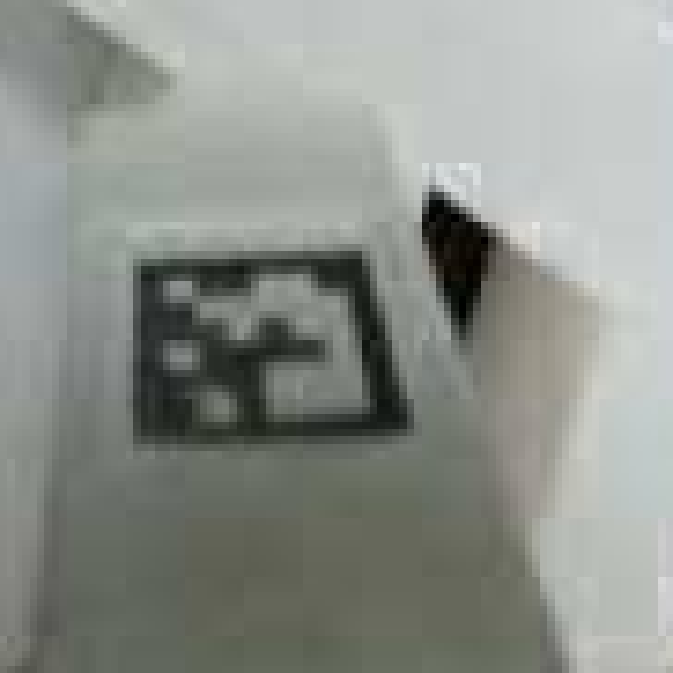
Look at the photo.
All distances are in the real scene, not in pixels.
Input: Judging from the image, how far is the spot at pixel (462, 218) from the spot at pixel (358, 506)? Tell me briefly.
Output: About 8.5 cm.
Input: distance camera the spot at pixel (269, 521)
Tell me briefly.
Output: Maybe 7.4 cm.
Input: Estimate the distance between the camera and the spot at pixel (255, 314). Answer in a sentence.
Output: It's roughly 8.7 cm from the lens.
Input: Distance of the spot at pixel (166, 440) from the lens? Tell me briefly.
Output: Depth: 7.8 cm.
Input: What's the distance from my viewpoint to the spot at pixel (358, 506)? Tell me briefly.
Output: Close to 7.5 cm.
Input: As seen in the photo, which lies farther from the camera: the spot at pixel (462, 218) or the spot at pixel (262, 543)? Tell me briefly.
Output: Looks like the spot at pixel (462, 218).
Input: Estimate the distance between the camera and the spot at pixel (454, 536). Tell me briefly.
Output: Depth: 7.5 cm.
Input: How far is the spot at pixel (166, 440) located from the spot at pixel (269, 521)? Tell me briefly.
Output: 0.9 cm
